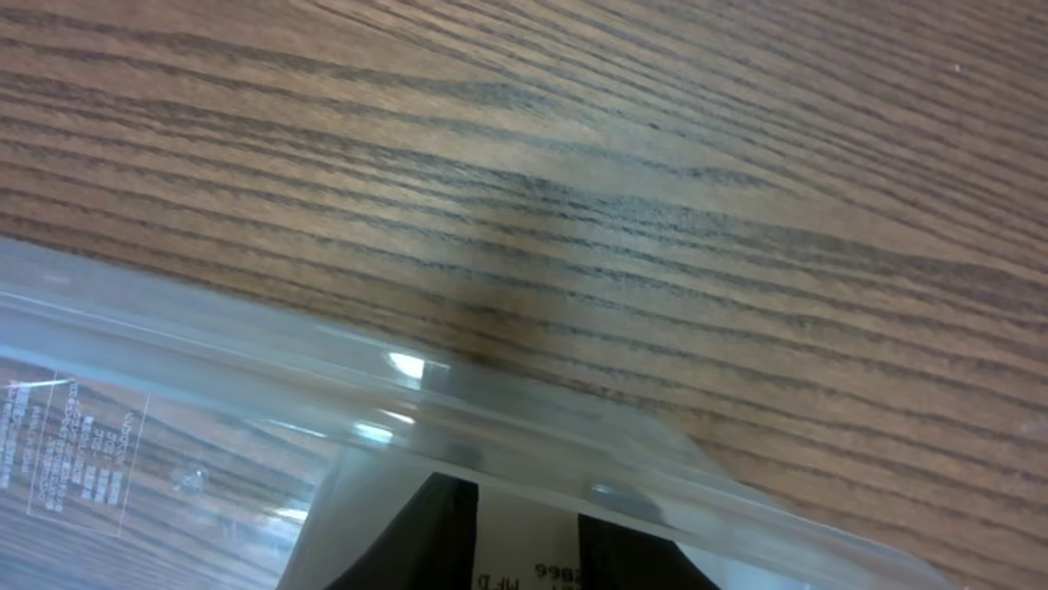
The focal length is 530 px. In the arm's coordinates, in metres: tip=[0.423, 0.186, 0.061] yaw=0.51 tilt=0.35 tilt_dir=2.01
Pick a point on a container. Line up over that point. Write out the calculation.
Container: pixel (220, 425)
Where the gripper would land: (513, 385)
Error right in the picture: about -0.093 m
Error up in the picture: about -0.013 m
Picture right, in the arm's axes = (cos(yaw), sin(yaw)) = (cos(0.51), sin(0.51)) = (0.873, 0.488)
Picture up, in the arm's axes = (-sin(yaw), cos(yaw)) = (-0.488, 0.873)
Move = error right * picture right + error up * picture up = -0.093 * (0.873, 0.488) + (-0.013) * (-0.488, 0.873) = (-0.075, -0.057) m
Target = tip + move = (0.423, 0.186) + (-0.075, -0.057) = (0.348, 0.129) m
Distance to move = sqrt((-0.075)^2 + (-0.057)^2) = 0.094 m
Lined up before the move (within 0.02 m)? 0.094 >= 0.02, so no
